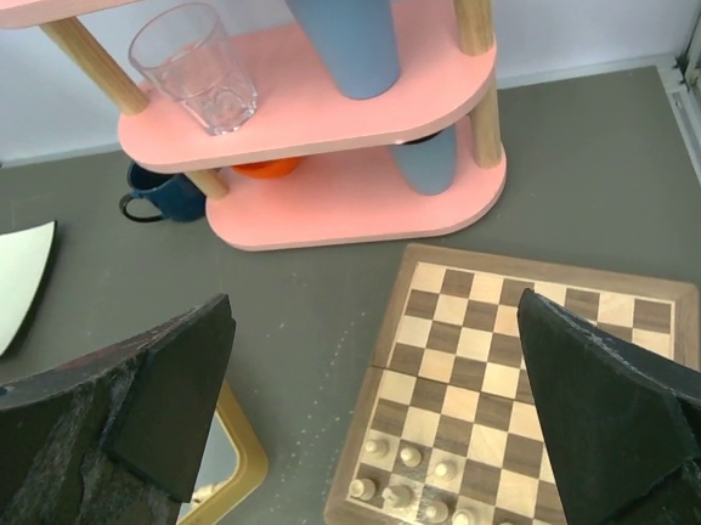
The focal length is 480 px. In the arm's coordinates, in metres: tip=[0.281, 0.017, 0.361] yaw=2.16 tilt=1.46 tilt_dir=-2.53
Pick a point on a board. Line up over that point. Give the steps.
Board: at (446, 391)
Where the gripper would land: (473, 460)
Gap right in the image ≈ -0.019 m
Gap up in the image ≈ 0.060 m
Image right, in the arm's axes = (cos(yaw), sin(yaw)) = (cos(2.16), sin(2.16)) = (-0.556, 0.831)
Image up, in the arm's axes = (-sin(yaw), cos(yaw)) = (-0.831, -0.556)
Move = gap right × image right + gap up × image up = -0.019 × (-0.556, 0.831) + 0.060 × (-0.831, -0.556) = (-0.039, -0.049) m
Goal = tip + move = (0.281, 0.017) + (-0.039, -0.049) = (0.242, -0.032) m
Distance to move = √((-0.039)² + (-0.049)²) = 0.063 m
Lined up to begin with (within 0.02 m)? 0.063 ≥ 0.02, so no
